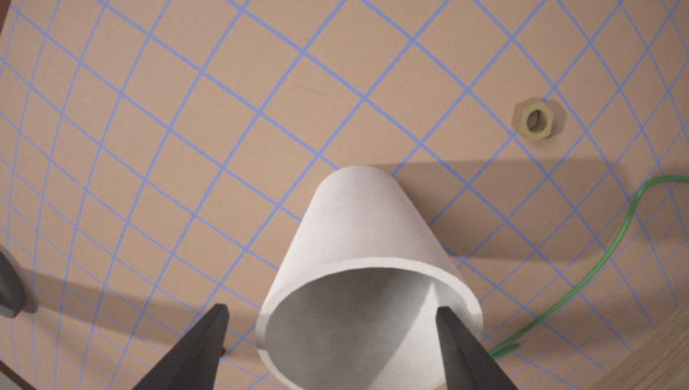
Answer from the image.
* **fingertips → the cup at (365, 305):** 5.5cm.
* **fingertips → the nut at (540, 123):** 14.2cm.
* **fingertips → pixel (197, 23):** 14.3cm.
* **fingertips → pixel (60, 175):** 20.4cm.
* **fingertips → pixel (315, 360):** 3.3cm.
